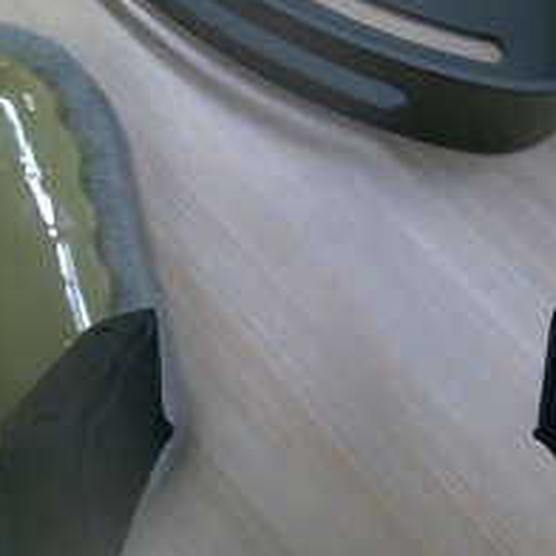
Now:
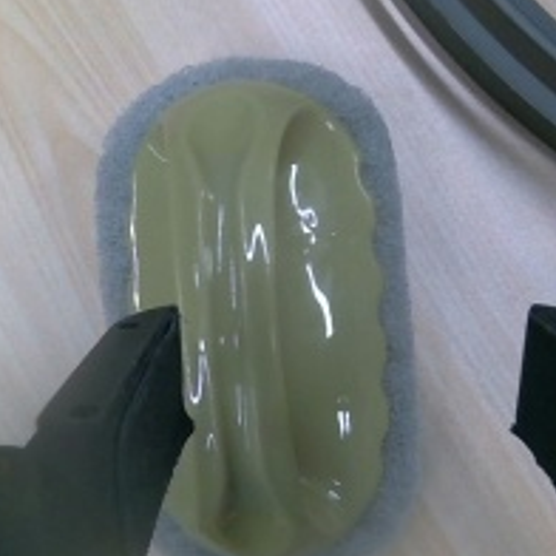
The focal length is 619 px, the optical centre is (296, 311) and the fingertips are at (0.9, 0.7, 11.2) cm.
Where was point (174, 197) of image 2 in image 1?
out of view
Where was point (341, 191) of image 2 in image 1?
[42, 134]
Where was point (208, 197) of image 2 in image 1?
out of view
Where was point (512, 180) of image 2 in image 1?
[239, 116]
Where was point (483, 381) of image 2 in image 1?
[246, 316]
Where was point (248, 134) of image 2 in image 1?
out of view
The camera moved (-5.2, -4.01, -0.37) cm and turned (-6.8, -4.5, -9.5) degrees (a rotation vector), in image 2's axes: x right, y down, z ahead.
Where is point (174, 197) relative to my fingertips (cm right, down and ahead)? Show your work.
Match in image 1: out of view, so can't triangulate
Depth by eye ≈ 12.9 cm
Right of the camera = (x - centre x) * depth / focal length = (174 - 296) * 12.9 / 619 = -2.5 cm
Down from the camera = (y - centre y) * depth / focal length = (197 - 311) * 12.9 / 619 = -2.4 cm
From the fingertips = (right, down, depth) - fingertips = (-2.5, -2.4, 12.9) - (0.9, 0.7, 11.2) = (-3.4, -3.1, 1.7) cm
Between the fingers? no
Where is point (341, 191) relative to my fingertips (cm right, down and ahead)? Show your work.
Match in image 1: (42, 134)
Lens distortion: small
Without the rotation = (42, 134) rotated by (6.8, 4.5, 9.5) degrees = (126, 21)
Disparity in x = 126 - 341 = -215 px
Pixels from centre = 126 - 296 = -170 px
Depth = (focal length * move right - pixels from centre * move ahead) / disparity = (619 * (-5.2) - (-170) * (-0.37)) / (-215) = (-3218.8 - 62.9) / (-215) = -3281.7 / (-215) = 15.3 cm
Right of the camera = (x - centre x) * depth / focal length = (341 - 296) * 15.3 / 619 = 1.1 cm
Down from the camera = (y - centre y) * depth / focal length = (191 - 311) * 15.3 / 619 = -3.0 cm
From the fingertips = (right, down, depth) - fingertips = (1.1, -3.0, 15.3) - (0.9, 0.7, 11.2) = (0.2, -3.7, 4.1) cm
Between the fingers? no
